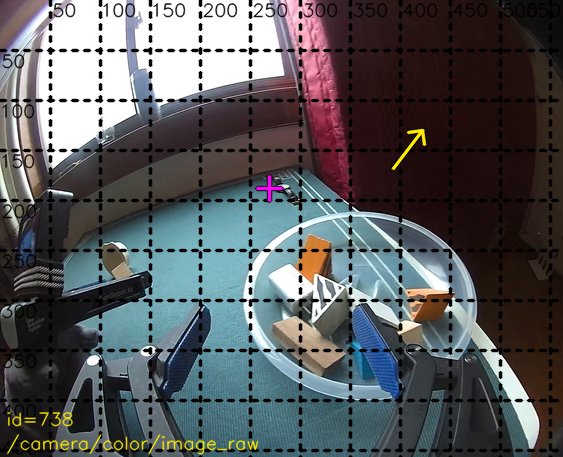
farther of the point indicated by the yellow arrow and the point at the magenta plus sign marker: The point at the magenta plus sign marker.
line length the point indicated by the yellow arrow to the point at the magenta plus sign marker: 36.3cm.
